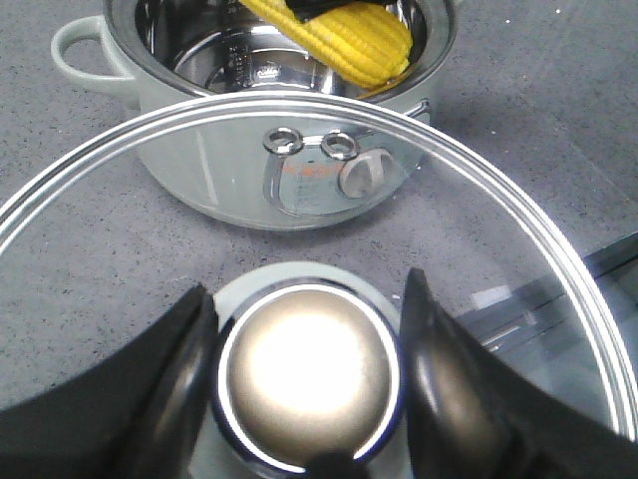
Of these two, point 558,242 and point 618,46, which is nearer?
point 558,242

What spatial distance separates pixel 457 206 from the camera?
0.42m

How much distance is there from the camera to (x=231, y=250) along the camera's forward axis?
372 mm

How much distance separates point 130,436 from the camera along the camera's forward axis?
6.9 cm

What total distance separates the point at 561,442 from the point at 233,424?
60 mm

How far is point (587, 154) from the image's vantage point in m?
0.47

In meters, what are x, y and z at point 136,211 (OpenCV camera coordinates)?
(-0.145, -0.005, 0.387)

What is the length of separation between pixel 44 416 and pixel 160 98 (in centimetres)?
24.9

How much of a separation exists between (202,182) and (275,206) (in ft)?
0.17

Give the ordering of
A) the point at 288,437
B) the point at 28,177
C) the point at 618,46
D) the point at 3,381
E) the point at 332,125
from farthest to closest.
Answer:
the point at 618,46
the point at 28,177
the point at 3,381
the point at 332,125
the point at 288,437

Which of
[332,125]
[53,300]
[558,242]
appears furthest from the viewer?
[53,300]

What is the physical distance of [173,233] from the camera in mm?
378

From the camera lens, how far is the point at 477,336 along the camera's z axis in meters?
0.35

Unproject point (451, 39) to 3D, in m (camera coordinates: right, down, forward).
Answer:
(0.087, -0.118, 0.327)

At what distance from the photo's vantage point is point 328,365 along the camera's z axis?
10.5 cm

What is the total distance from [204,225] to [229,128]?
0.14 meters

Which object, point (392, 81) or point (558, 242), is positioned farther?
point (392, 81)

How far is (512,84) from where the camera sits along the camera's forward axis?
0.52m

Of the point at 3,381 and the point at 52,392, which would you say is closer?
the point at 52,392

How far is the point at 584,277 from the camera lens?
0.557 ft

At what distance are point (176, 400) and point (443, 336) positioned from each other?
5.2 cm

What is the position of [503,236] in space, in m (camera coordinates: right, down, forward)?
(0.151, 0.015, 0.403)

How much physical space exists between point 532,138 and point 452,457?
44.5cm
